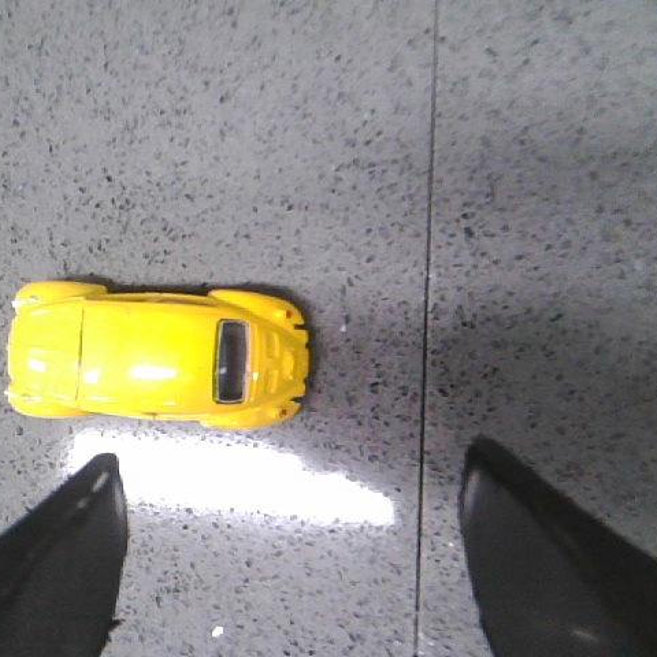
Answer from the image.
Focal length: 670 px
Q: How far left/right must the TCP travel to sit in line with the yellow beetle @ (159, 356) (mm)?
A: 44 left
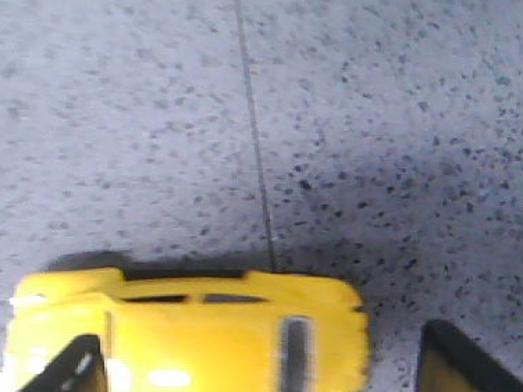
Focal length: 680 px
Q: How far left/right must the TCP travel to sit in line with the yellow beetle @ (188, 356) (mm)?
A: 21 left
